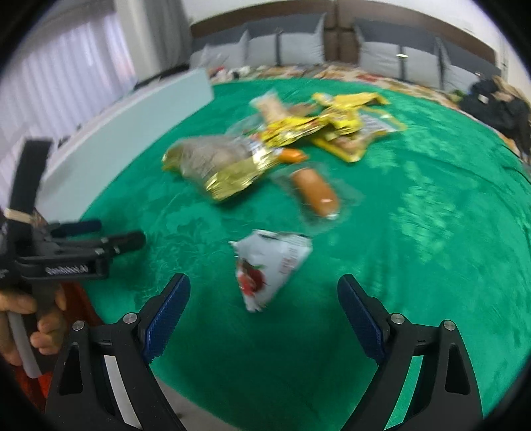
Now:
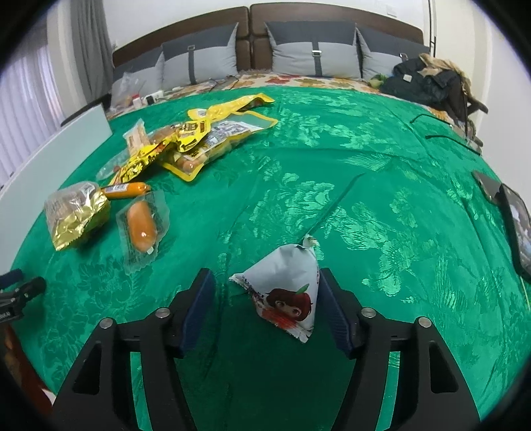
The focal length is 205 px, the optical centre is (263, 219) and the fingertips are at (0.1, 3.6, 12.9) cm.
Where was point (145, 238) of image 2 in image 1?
[330, 204]
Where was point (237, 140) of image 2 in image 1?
[379, 135]
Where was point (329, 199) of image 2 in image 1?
[454, 205]
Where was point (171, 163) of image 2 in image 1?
[324, 141]
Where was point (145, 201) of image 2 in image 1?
[313, 169]
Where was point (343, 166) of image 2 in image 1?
[455, 179]
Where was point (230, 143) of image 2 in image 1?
[374, 137]
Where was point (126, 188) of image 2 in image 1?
[280, 153]
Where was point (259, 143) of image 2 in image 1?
[393, 142]
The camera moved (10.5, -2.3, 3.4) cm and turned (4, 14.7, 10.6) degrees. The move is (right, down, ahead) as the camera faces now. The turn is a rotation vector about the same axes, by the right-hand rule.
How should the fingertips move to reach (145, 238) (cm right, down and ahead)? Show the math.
Match in image 1: (330, 204)
Lens distortion: too large to triangulate
Depth by eye: about 14.5 cm
Right of the camera: about -9.5 cm
Down from the camera: about 1.6 cm
Offset = (right, down, depth) - fingertips = (-9.5, 1.6, 14.5) - (0.1, 3.6, 12.9) = (-9.6, -2.0, 1.6) cm
Between the fingers? no
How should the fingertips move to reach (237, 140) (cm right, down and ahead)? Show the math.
Match in image 1: (379, 135)
Lens distortion: too large to triangulate
Depth by eye: about 23.5 cm
Right of the camera: about -3.1 cm
Down from the camera: about -9.6 cm
Offset = (right, down, depth) - fingertips = (-3.1, -9.6, 23.5) - (0.1, 3.6, 12.9) = (-3.2, -13.2, 10.6) cm
Between the fingers? no
